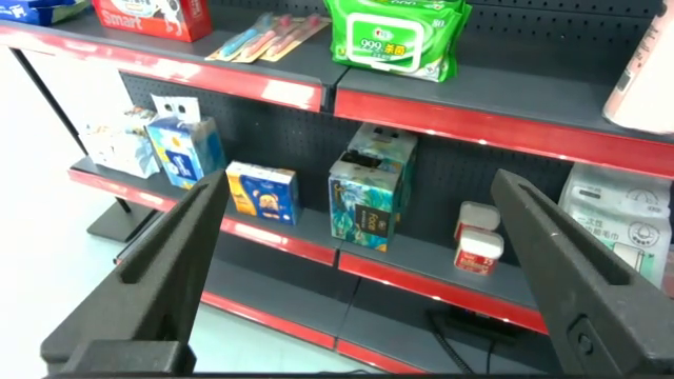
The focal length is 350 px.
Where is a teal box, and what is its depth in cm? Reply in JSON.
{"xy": [185, 141], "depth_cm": 78.2}
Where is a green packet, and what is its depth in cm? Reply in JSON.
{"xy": [394, 35], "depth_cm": 48.7}
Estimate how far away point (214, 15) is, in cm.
74.0
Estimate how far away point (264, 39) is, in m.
0.611
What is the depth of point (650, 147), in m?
0.407
